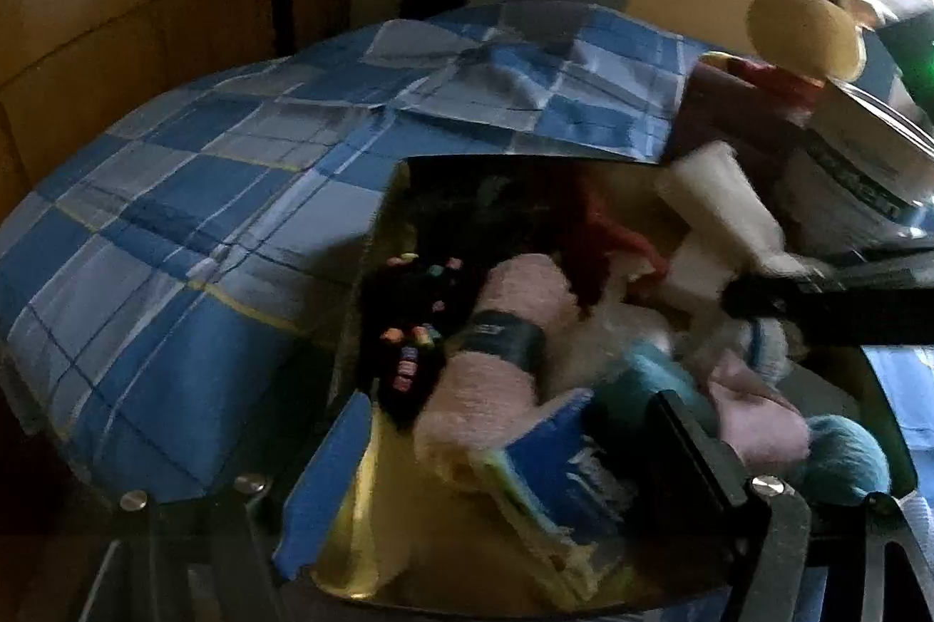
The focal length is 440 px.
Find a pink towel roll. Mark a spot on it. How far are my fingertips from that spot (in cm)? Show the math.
Where the fingertips would meet: pixel (505, 390), depth: about 13.1 cm
Pink towel roll: pixel (476, 402), depth: about 18.0 cm
Forward = object depth - fingertip depth = 18.0 - 13.1 = 4.9 cm
Right of the fingertips: about -1.2 cm
Down from the fingertips: about 1.9 cm
Total distance = sqrt(forward^2 + right^2 + down^2) = sqrt(4.9^2 + (-1.2)^2 + 1.9^2) = 5.4 cm
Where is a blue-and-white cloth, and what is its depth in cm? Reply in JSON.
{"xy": [160, 303], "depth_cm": 24.3}
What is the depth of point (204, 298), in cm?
25.2
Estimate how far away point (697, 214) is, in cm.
18.9
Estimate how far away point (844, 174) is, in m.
0.23
